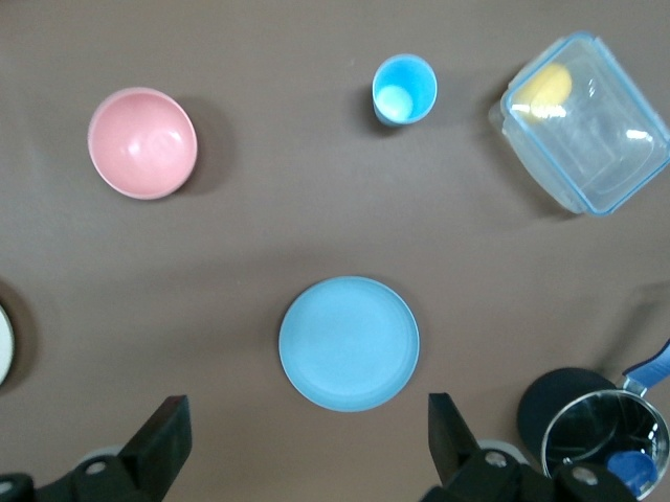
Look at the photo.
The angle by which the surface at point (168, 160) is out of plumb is 88°.
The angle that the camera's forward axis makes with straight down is 7°.
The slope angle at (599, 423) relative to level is 21°.
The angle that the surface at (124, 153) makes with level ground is 31°.
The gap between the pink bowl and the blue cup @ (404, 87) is 23.6 cm.
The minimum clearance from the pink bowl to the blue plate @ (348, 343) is 22.4 cm.
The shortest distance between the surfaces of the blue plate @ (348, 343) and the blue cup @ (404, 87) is 20.8 cm.
